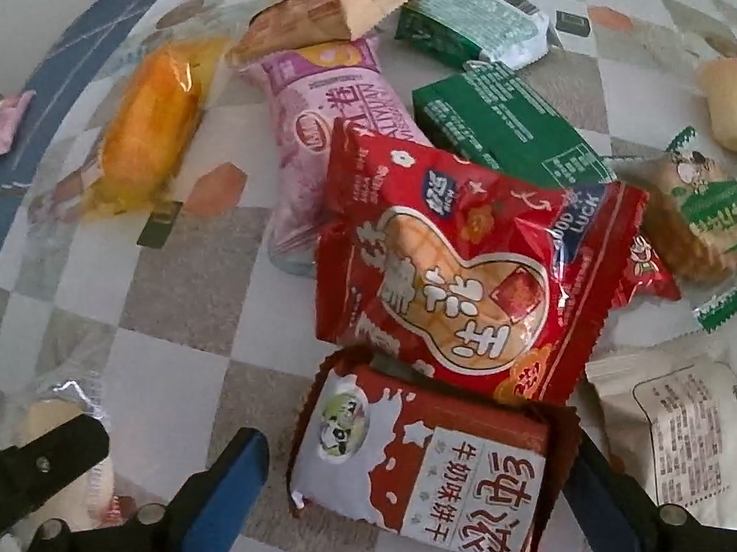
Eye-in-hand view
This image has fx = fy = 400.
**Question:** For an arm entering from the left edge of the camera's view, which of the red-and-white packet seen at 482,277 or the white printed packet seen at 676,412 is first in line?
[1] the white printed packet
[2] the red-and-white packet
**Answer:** 2

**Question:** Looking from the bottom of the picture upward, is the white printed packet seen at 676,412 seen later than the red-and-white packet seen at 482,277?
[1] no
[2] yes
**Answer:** 1

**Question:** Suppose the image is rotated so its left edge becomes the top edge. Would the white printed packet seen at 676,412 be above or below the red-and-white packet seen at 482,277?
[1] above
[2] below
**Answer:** 2

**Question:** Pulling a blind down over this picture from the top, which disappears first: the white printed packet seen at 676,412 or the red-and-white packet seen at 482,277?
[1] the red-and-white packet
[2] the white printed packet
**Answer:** 1

